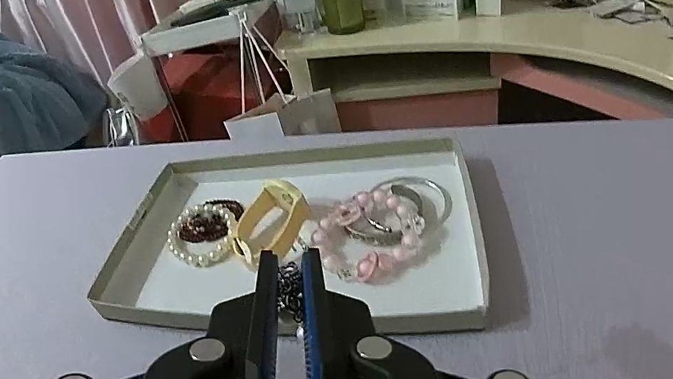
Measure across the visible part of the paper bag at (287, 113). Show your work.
Physical span ≈ 19.4 cm
Edge pixels: (228, 119), (335, 110)
Apparent span = √((335 - 228)² + (119 - 110)²) = 107 px
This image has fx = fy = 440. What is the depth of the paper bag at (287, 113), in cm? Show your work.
Distance from the camera = focal length × physical span / apparent span = 440 × 19.4 / 107 = 79.8 cm
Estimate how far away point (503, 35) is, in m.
0.663
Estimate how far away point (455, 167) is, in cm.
38.4
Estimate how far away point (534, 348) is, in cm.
22.6
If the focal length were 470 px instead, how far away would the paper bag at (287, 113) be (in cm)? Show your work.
Distance from the camera = focal length × physical span / apparent span = 470 × 19.4 / 107 = 85.2 cm
